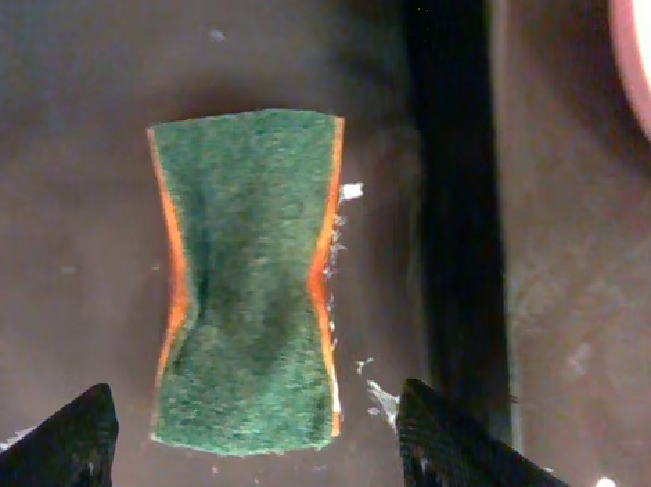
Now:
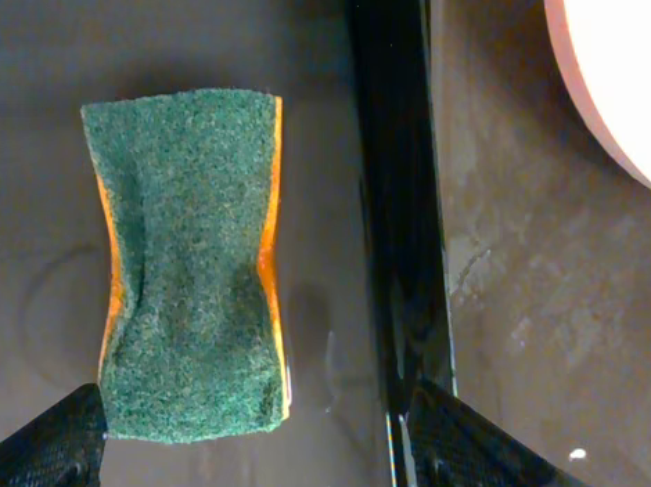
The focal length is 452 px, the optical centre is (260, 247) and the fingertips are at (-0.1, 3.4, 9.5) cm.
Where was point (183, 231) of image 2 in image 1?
[244, 246]
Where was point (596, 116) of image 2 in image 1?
out of view
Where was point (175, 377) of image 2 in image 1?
[231, 389]
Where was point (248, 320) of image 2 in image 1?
[301, 334]
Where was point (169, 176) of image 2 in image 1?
[233, 193]
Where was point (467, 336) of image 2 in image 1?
[524, 360]
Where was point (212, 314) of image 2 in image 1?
[268, 328]
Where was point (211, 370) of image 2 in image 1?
[266, 383]
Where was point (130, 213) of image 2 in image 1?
[196, 228]
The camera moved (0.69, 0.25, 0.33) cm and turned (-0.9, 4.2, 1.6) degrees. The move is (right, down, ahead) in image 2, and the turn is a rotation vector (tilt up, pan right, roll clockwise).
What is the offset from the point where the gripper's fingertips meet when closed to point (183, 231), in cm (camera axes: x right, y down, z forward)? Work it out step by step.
Match in image 1: (244, 246)
Lens distortion: small
With the camera's turn undone = (244, 246) rotated by (0.9, -4.2, -1.6) degrees = (211, 240)
Shift in x = 211 - 183 = 28 px
Pixels from centre = 211 - 260 = -49 px
Depth = (focal length * move right - pixels from centre * move ahead) / shift = (452 * 0.69 - (-49) * 0.33) / 28 = (311.88 - (-16.17)) / 28 = 328.05 / 28 = 11.7 cm
Right of the camera = (x - centre x) * depth / focal length = (183 - 260) * 11.7 / 452 = -2.0 cm
Down from the camera = (y - centre y) * depth / focal length = (231 - 247) * 11.7 / 452 = -0.4 cm
From the fingertips = (right, down, depth) - fingertips = (-2.0, -0.4, 11.7) - (-0.1, 3.4, 9.5) = (-1.9, -3.8, 2.2) cm
Would the fingertips close on that exact spot? no
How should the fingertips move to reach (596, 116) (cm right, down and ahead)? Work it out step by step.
Match in image 1: out of view, so can't triangulate
Estimated depth ~ 13.2 cm
Right of the camera ~ 10.0 cm
Down from the camera ~ -3.9 cm
From the fingertips = (right, down, depth) - fingertips = (10.0, -3.9, 13.2) - (-0.1, 3.4, 9.5) = (10.1, -7.3, 3.7) cm
Would the fingertips close on that exact spot? no
